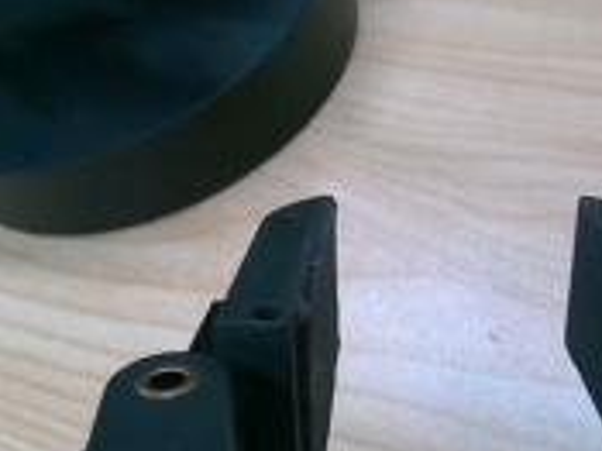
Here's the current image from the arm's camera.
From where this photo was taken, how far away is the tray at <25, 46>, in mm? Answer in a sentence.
The tray at <25, 46> appears at a camera distance of 292 millimeters.

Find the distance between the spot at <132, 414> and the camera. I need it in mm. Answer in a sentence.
The camera is separated from the spot at <132, 414> by 68 millimeters.

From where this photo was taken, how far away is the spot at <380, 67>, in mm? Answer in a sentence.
The camera's distance to the spot at <380, 67> comes out to 232 millimeters.

